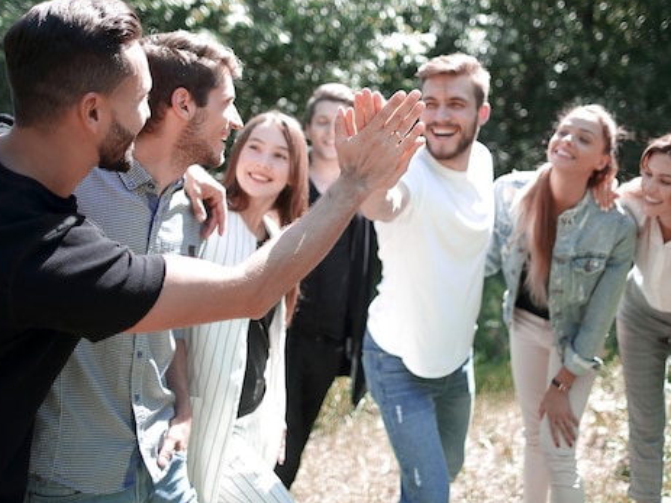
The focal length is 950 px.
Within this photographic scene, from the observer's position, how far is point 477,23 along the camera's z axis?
10001 mm

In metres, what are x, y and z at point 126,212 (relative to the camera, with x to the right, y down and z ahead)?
(-0.55, -0.10, 2.51)

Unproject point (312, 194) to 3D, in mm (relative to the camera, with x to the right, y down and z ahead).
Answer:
(-118, -288, 4806)

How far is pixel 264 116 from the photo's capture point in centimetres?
382

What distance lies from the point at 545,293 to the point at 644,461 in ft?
2.97

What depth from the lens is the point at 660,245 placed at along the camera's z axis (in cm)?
404

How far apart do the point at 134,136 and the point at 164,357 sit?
76cm

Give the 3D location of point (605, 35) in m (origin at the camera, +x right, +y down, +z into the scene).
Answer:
(3.03, -2.43, 10.58)

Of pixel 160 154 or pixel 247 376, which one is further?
pixel 247 376

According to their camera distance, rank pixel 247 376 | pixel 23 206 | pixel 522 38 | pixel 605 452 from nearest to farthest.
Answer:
1. pixel 23 206
2. pixel 247 376
3. pixel 605 452
4. pixel 522 38

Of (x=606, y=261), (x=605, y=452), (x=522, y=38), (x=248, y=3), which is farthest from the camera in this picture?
(x=522, y=38)

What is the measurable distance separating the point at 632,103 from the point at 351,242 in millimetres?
6042

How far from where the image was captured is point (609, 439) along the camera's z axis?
582 centimetres

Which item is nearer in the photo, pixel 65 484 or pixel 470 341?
pixel 65 484

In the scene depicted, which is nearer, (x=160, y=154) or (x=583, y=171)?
(x=160, y=154)

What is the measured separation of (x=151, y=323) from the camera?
1962 mm

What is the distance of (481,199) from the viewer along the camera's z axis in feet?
12.6

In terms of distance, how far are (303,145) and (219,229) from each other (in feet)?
2.78

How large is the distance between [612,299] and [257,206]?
1.51 m

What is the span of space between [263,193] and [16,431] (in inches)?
69.4

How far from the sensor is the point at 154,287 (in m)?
1.94

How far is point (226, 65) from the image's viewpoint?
9.19 feet

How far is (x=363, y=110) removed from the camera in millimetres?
2339
